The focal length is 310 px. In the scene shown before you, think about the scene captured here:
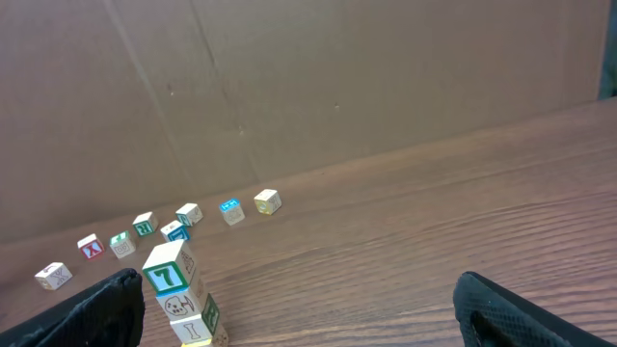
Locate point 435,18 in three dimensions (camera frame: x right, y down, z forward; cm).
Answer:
(21.9, -25.9, 52.6)

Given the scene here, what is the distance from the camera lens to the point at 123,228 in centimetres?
64.1

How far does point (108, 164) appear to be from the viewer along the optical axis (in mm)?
667

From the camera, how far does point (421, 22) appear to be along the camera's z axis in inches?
20.83

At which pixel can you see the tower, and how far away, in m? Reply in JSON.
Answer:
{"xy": [181, 293], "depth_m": 0.267}

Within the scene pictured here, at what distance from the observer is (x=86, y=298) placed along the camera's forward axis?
7.2 cm

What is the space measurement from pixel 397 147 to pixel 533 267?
1.173 ft

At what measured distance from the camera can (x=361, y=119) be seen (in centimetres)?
60.3

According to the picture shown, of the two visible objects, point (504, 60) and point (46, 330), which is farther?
point (504, 60)

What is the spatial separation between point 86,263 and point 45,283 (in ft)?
0.21

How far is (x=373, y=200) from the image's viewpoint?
1.583ft

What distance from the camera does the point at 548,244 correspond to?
1.037 ft

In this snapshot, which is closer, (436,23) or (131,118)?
(436,23)

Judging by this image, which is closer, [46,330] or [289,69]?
[46,330]

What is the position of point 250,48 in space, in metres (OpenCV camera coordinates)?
(-0.099, -0.221, 0.558)

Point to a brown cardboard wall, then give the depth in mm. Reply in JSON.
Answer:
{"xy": [308, 87], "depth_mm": 582}

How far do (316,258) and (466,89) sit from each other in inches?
16.66

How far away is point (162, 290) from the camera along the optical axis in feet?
0.87

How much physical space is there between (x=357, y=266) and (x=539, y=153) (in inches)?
13.47
